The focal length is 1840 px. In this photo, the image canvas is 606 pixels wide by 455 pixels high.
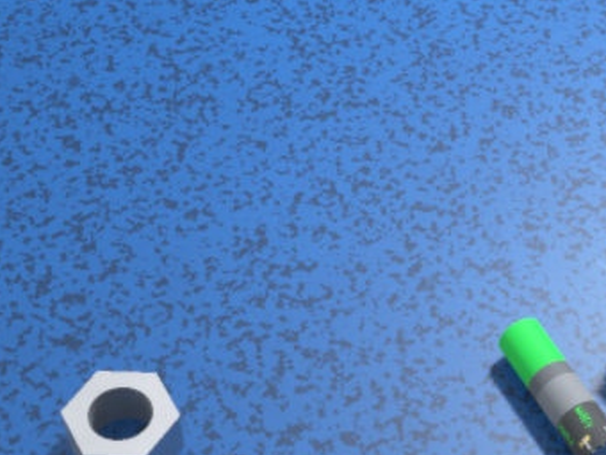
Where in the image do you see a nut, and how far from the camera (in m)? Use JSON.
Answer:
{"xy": [123, 404], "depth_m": 0.702}

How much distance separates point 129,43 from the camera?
84.7 cm

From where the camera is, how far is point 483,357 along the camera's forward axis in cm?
72.3

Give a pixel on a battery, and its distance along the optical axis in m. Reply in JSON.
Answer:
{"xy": [562, 395], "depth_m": 0.689}

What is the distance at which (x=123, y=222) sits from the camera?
30.54 inches

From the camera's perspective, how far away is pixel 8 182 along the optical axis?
2.599ft
